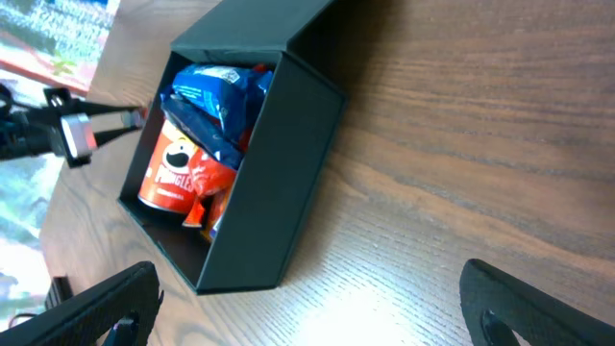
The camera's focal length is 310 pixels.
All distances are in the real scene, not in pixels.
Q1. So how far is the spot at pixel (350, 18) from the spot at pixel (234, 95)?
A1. The distance is about 14.3 cm.

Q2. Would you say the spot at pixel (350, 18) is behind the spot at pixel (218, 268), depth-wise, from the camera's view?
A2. Yes.

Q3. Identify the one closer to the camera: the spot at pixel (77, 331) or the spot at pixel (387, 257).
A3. The spot at pixel (77, 331), by the look of it.

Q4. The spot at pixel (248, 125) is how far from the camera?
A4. I'd say 23.3 cm.

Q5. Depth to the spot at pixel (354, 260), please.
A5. I'd estimate 23.2 cm.

